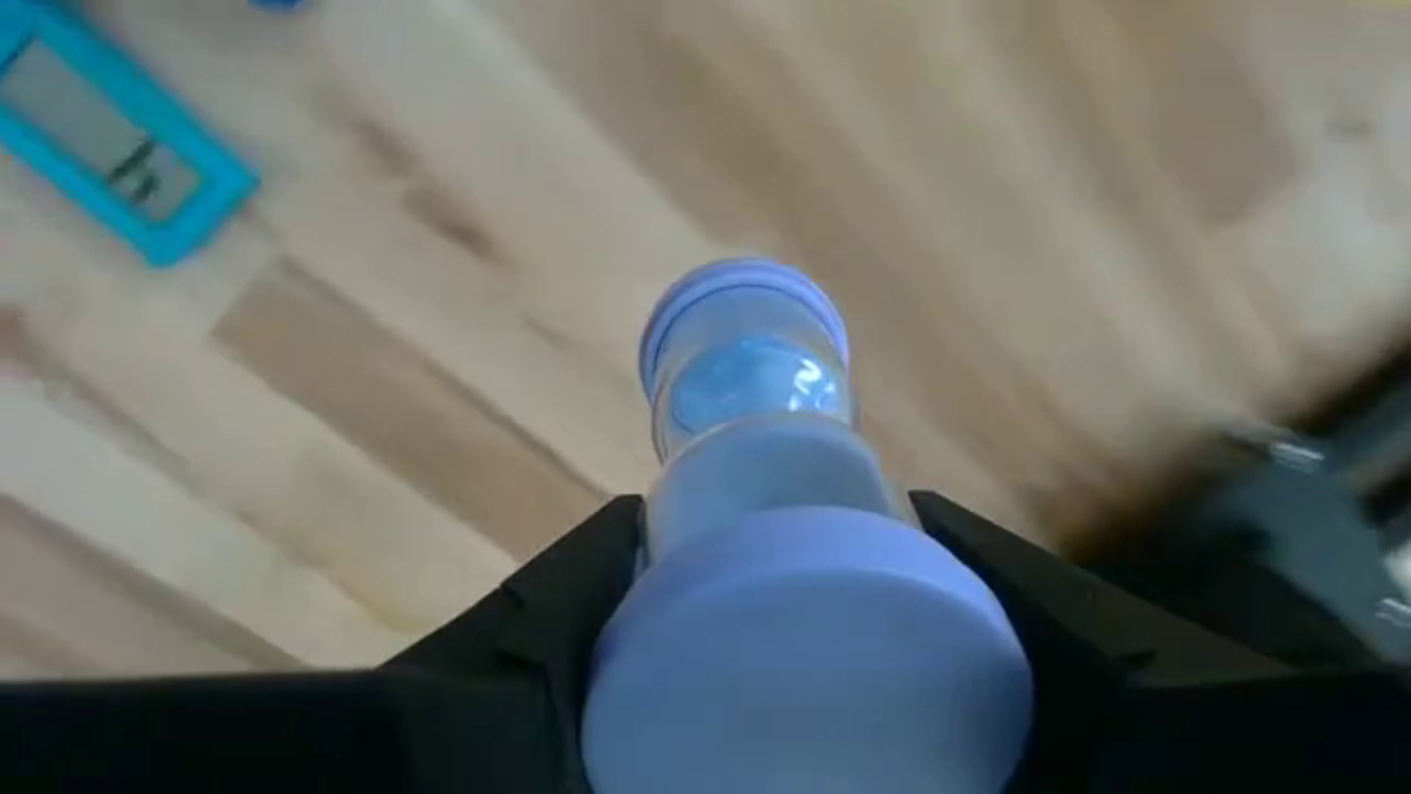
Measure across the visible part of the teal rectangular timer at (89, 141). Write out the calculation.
Real size ~ 3.8 cm
Edges: (56, 182), (145, 73)
Size in the image = sqrt((145 - 56)**2 + (182 - 73)**2) = 141 px
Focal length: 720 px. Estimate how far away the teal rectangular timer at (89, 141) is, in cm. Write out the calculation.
Depth = focal length * real size / size in the image = 720 * 3.8 / 141 = 19.4 cm
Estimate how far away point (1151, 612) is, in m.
0.068
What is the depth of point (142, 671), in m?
0.265
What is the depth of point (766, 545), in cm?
6.7
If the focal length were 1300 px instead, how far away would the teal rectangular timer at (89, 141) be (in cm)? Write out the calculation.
Depth = focal length * real size / size in the image = 1300 * 3.8 / 141 = 35.0 cm
